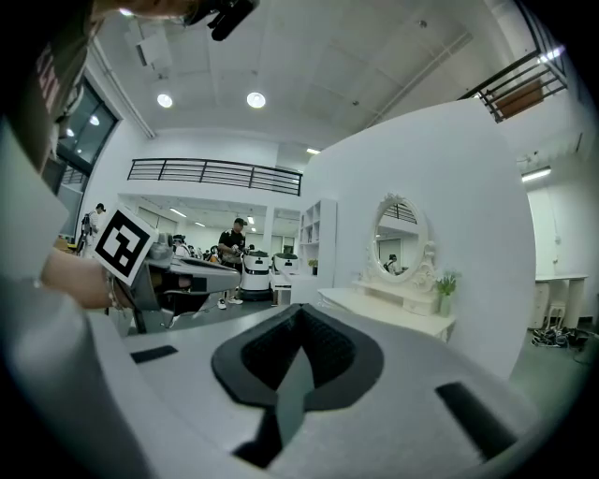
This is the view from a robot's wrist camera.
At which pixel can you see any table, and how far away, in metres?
<398, 313>, 0.66 metres
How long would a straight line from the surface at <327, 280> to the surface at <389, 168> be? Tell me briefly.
As the crow flies, the surface at <327, 280> to the surface at <389, 168> is 1.50 metres.
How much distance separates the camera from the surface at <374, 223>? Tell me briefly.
Measured from the camera, the surface at <374, 223> is 1.22 metres away.
